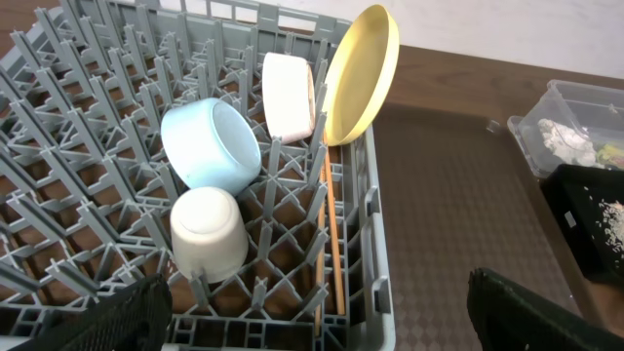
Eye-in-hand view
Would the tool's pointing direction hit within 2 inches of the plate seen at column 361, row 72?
No.

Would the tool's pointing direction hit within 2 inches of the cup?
No.

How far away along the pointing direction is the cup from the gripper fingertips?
5.7 inches.

